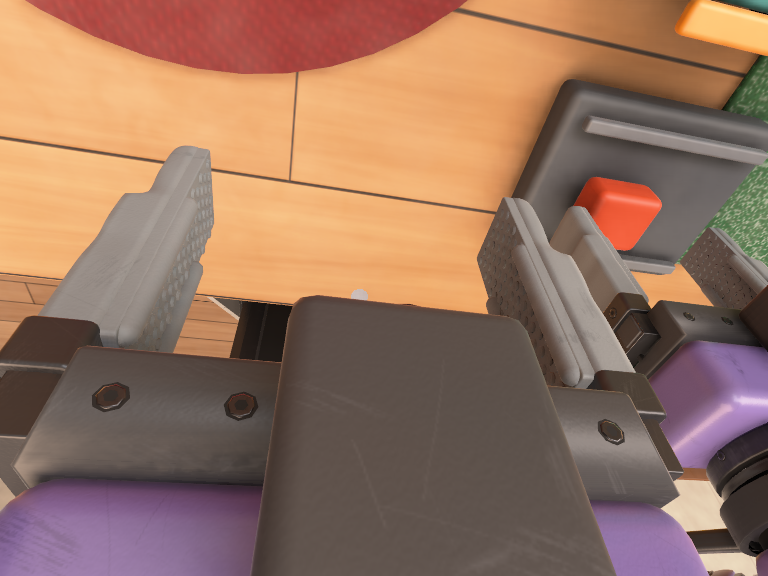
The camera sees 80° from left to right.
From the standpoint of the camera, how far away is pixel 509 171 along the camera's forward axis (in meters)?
0.313

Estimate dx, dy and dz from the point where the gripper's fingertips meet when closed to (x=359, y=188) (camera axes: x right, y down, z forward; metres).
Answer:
(-0.008, -0.042, 0.161)

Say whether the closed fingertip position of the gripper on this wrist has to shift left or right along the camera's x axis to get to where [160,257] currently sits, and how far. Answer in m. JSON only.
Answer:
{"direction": "left", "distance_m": 0.041}

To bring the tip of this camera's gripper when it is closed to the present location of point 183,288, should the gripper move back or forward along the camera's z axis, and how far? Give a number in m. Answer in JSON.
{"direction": "back", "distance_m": 0.031}

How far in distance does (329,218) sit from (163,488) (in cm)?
28.6

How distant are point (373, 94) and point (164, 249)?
206mm

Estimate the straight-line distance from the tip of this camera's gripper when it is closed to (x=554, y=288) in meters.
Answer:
0.070

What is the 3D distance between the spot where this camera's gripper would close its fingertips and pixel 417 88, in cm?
15.2

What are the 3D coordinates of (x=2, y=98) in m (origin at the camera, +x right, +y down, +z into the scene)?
(-0.223, -0.111, 0.265)

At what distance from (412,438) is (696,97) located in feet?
1.099

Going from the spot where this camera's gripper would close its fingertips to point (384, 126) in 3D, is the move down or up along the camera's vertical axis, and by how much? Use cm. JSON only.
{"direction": "up", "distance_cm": 7.5}

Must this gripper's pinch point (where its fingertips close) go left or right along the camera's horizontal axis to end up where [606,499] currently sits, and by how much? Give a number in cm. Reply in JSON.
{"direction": "right", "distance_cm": 4.3}

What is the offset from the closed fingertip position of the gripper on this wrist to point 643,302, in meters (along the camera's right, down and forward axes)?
(0.121, 0.033, 0.039)

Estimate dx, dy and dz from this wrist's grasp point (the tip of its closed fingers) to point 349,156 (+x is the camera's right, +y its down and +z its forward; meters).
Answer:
(-0.014, -0.060, 0.144)

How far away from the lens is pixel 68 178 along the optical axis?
0.302 m

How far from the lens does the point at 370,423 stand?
0.045 m

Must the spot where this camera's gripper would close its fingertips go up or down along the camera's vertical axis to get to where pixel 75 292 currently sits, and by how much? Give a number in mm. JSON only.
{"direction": "down", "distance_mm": 28}

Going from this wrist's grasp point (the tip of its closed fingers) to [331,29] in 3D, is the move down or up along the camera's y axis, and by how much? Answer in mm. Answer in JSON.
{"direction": "up", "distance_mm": 112}

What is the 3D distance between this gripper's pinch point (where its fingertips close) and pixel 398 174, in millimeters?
164

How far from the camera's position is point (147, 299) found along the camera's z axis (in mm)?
92
